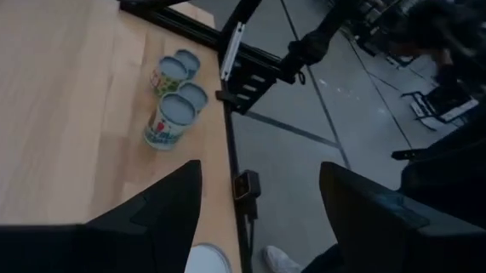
To fit around the can at pixel 172,120, the fingers should spread 0.057 meters.
Based on the photo, the length of the can at pixel 172,120 is estimated at 0.100 meters.
